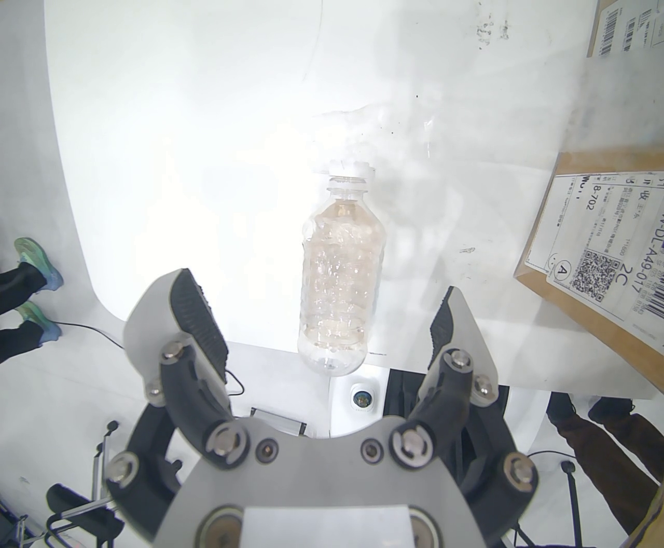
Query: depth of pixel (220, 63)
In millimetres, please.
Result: Roughly 198 millimetres.
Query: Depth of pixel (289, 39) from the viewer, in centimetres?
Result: Roughly 18.5 centimetres.
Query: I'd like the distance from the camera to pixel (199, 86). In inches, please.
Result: Roughly 8.1 inches.
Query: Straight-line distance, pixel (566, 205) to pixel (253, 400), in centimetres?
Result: Roughly 134.9 centimetres.
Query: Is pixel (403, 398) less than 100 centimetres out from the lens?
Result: Yes.
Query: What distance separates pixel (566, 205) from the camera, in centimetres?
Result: Roughly 17.7 centimetres.
